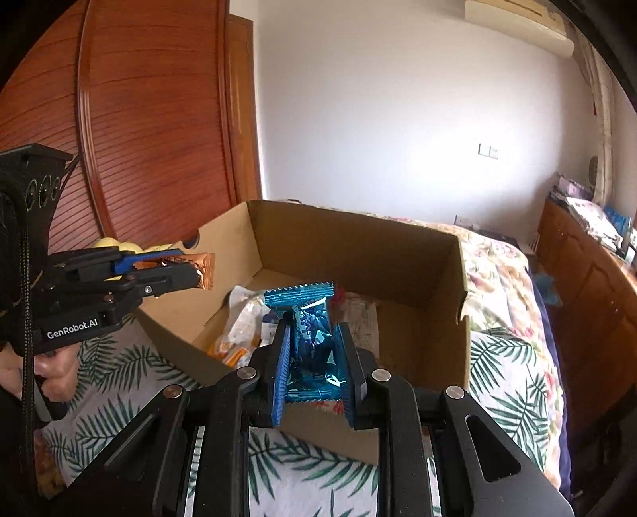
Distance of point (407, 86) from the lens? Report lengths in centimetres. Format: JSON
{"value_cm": 130}
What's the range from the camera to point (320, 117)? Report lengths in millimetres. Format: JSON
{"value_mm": 1700}
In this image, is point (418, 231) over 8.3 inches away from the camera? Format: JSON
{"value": true}
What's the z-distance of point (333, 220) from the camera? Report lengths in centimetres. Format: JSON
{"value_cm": 31}
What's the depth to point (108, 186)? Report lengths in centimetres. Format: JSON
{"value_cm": 59}
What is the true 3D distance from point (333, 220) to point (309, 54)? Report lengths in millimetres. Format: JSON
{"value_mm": 1928}
